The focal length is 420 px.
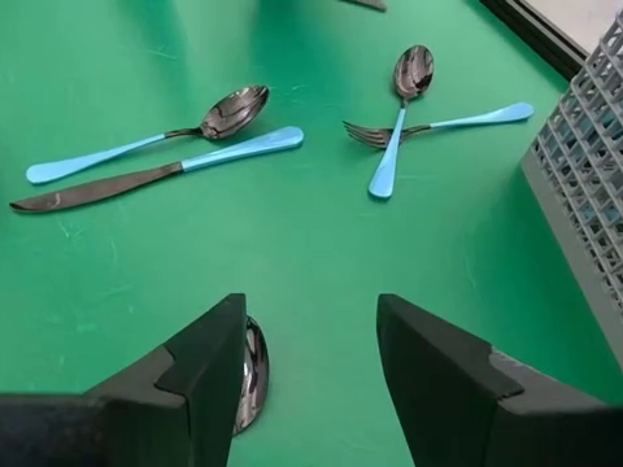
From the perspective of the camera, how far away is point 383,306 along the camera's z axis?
0.345 ft

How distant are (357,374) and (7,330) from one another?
217mm

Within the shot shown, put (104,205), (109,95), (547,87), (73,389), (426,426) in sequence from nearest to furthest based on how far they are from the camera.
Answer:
(426,426), (73,389), (104,205), (109,95), (547,87)

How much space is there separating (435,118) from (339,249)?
16.0 centimetres

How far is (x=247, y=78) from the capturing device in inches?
15.24

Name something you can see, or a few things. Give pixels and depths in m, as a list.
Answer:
- spoon [253,376]: 0.231 m

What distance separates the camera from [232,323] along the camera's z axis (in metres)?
0.084

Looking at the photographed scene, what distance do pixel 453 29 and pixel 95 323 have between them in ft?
1.428

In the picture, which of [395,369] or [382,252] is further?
[382,252]

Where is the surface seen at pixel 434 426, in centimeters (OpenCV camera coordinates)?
(2.2, 3.5, 7.8)

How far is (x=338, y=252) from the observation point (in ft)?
0.960

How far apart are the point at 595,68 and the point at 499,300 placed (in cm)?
15.1

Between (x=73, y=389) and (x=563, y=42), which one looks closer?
(x=73, y=389)

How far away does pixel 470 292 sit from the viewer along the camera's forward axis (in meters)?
0.283

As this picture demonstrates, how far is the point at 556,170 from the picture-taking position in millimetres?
306

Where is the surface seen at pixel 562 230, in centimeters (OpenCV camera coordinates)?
(17.2, -0.2, 30.4)

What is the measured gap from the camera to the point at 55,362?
235 mm

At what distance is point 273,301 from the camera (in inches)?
10.57
